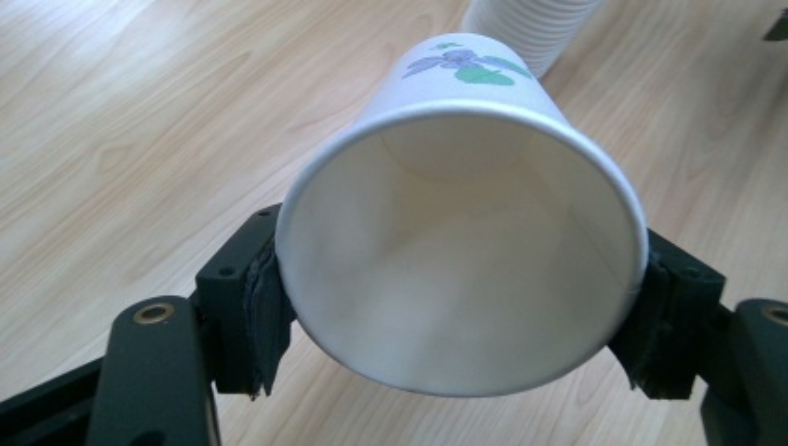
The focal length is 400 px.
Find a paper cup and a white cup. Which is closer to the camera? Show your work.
Paper cup: pixel (461, 231), depth ≈ 11.9 cm
White cup: pixel (534, 25), depth ≈ 24.1 cm
Depths: 11.9 < 24.1
Closer to the camera: paper cup
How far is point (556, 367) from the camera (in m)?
0.084
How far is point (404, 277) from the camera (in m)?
0.104
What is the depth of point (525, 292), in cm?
9.7
